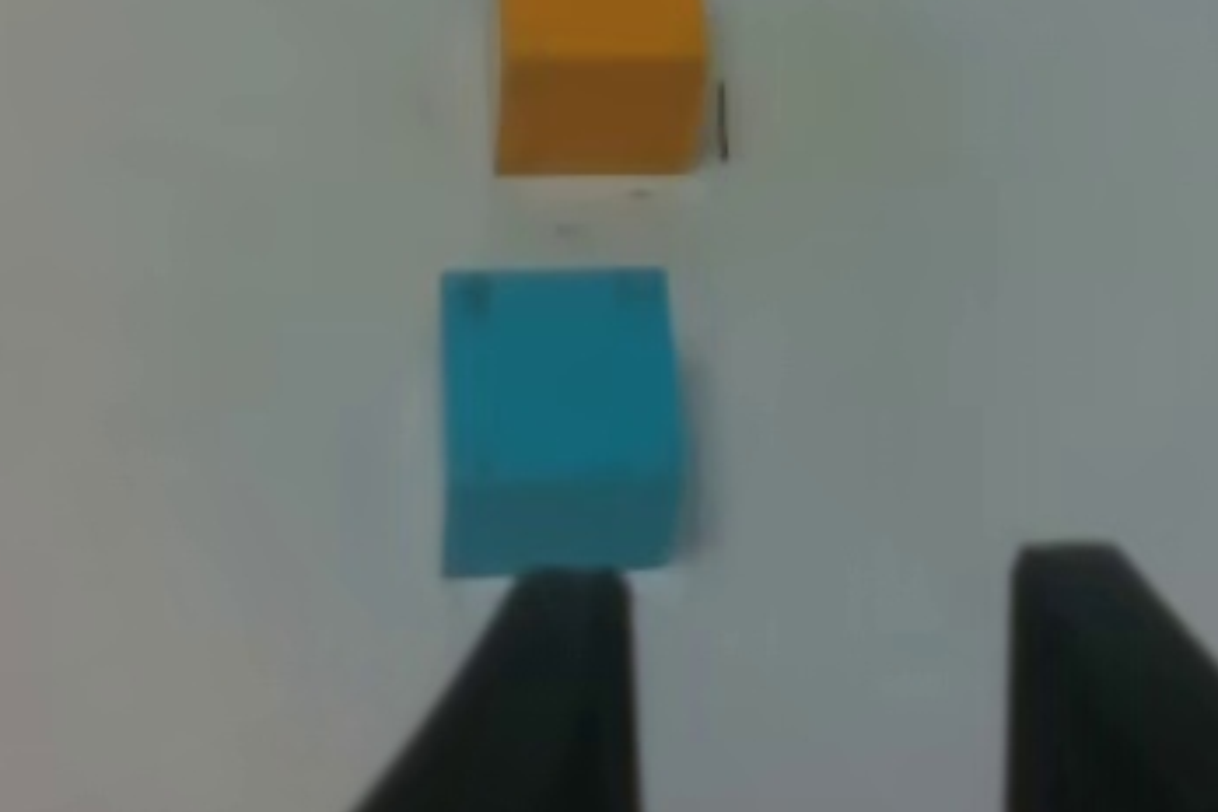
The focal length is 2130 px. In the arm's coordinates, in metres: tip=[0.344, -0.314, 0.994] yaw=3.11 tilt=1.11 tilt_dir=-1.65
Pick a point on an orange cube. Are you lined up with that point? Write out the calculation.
Orange cube: pixel (596, 33)
Going straight down, the gripper lands: below the picture
Error right in the picture ≈ -0.001 m
Error up in the picture ≈ 0.226 m
Picture right, in the arm's axes = (cos(yaw), sin(yaw)) = (cos(3.11), sin(3.11)) = (-1.000, 0.032)
Picture up, in the arm's axes = (-sin(yaw), cos(yaw)) = (-0.032, -1.000)
Move = error right × picture right + error up × picture up = -0.001 × (-1.000, 0.032) + 0.226 × (-0.032, -1.000) = (-0.006, -0.226) m
New position = tip + move = (0.344, -0.314) + (-0.006, -0.226) = (0.338, -0.540) m
Distance to move = √((-0.006)² + (-0.226)²) = 0.226 m
Lined up (within 0.02 m)? 0.226 ≥ 0.02, so no
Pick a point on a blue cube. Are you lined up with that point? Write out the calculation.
Blue cube: pixel (558, 418)
Going straight down, the gripper lands: below the picture
Error right in the picture ≈ -0.006 m
Error up in the picture ≈ 0.144 m
Picture right, in the arm's axes = (cos(yaw), sin(yaw)) = (cos(3.11), sin(3.11)) = (-1.000, 0.032)
Picture up, in the arm's axes = (-sin(yaw), cos(yaw)) = (-0.032, -1.000)
Move = error right × picture right + error up × picture up = -0.006 × (-1.000, 0.032) + 0.144 × (-0.032, -1.000) = (0.001, -0.144) m
New position = tip + move = (0.344, -0.314) + (0.001, -0.144) = (0.345, -0.458) m
Distance to move = √(0.001² + (-0.144)²) = 0.144 m
Lined up (within 0.02 m)? 0.144 ≥ 0.02, so no
